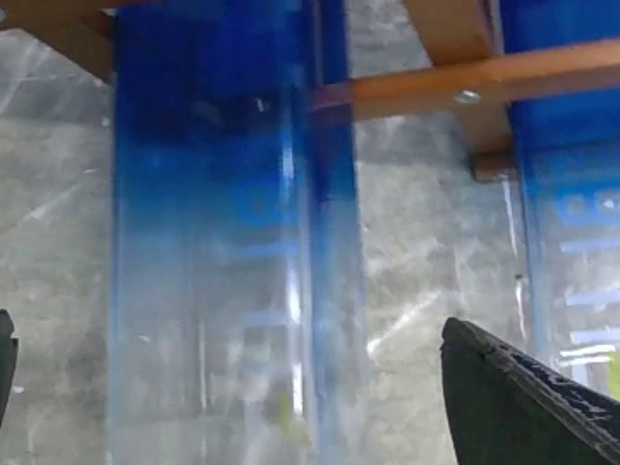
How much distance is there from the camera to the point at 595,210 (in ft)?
0.925

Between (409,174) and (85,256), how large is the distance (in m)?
0.155

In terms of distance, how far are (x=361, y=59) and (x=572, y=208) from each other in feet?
0.389

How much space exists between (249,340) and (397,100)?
11.0 centimetres

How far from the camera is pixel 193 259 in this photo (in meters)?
0.196

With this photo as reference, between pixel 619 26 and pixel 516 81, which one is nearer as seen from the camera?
pixel 516 81

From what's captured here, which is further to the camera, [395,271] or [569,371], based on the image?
[395,271]

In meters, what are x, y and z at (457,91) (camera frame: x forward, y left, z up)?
(0.253, -0.049, 0.047)

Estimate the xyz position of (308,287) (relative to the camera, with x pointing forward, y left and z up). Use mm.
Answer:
(189, 1, -14)

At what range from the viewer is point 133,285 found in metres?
0.199

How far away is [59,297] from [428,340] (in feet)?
0.527

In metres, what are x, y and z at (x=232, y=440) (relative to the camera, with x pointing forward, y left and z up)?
(0.185, 0.020, -0.052)

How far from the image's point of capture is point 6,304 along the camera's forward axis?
250 mm

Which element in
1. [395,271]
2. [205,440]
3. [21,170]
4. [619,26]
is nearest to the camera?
[205,440]

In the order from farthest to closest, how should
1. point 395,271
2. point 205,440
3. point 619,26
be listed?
point 395,271 → point 619,26 → point 205,440

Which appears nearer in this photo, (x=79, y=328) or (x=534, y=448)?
(x=534, y=448)

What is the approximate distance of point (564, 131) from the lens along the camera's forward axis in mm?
289

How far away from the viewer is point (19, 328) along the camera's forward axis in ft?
0.821

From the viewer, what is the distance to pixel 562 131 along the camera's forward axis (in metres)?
0.289

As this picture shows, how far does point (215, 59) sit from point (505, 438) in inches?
5.25

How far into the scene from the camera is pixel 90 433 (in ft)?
0.835

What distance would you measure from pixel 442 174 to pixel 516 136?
2.58 inches

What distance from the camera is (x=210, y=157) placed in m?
0.201
